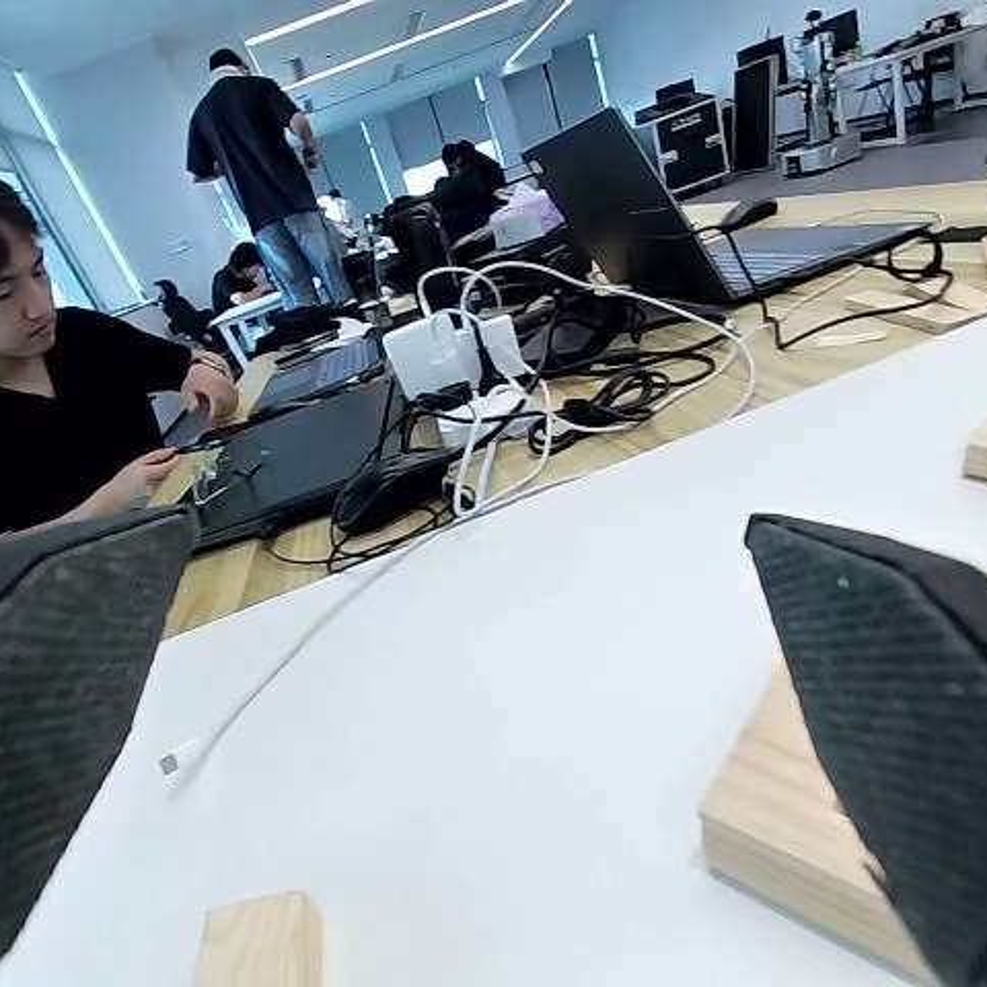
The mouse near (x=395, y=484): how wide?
5.1 centimetres
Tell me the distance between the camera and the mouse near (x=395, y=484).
50.0 centimetres
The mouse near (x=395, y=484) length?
10.8 centimetres
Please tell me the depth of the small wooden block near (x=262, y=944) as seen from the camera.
20.2 centimetres
